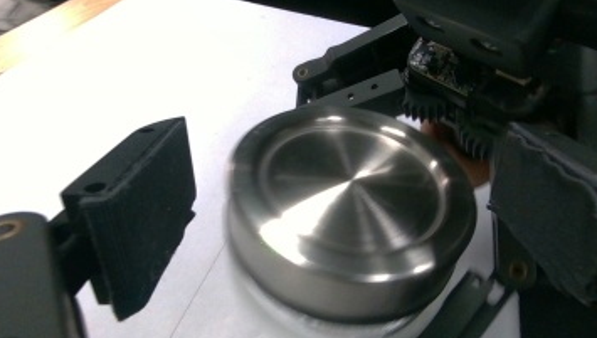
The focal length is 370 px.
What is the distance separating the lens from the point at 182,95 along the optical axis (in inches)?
14.78

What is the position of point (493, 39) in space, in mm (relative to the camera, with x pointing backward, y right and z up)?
(-99, 55, 36)

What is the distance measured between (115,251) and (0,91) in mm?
404

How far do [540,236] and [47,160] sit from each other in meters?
0.351

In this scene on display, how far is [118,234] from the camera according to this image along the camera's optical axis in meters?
0.069

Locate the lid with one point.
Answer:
[352,199]

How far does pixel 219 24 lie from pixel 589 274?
0.487 metres

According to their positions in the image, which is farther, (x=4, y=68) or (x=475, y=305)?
(x=4, y=68)

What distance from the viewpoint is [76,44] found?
0.433m

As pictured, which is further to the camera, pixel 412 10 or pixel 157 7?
pixel 157 7

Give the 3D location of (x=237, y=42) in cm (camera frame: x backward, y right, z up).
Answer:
(-44.7, -7.2, 15.2)

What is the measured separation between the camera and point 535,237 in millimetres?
78

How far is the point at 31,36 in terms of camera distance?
46.4cm

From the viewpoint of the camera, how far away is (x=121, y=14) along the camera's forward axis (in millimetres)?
486

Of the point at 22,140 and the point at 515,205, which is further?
the point at 22,140

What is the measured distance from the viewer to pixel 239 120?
1.154ft

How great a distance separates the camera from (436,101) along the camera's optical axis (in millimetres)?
138

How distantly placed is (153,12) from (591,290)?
1.780 ft
